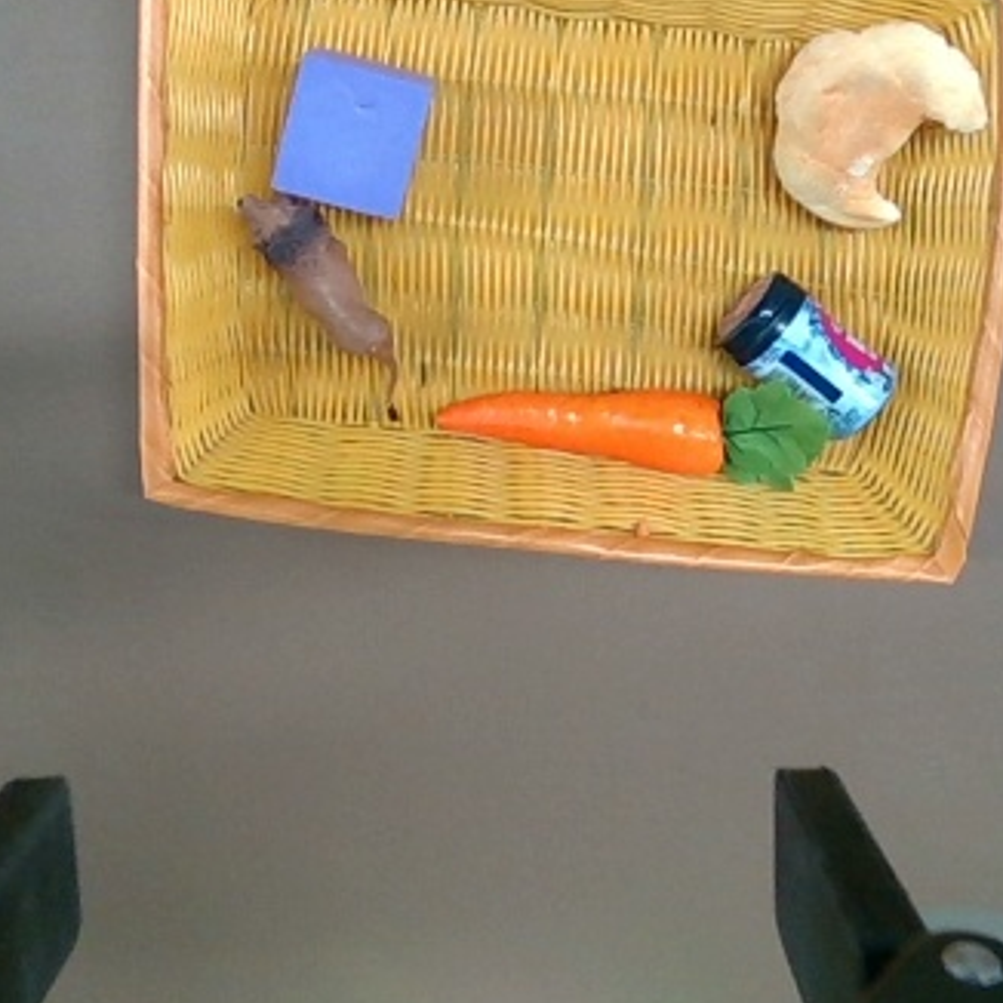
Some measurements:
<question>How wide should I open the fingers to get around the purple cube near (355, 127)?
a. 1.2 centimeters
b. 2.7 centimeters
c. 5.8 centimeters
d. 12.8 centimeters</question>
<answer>c</answer>
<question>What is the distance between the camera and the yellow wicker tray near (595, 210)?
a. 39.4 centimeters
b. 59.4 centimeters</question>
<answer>b</answer>
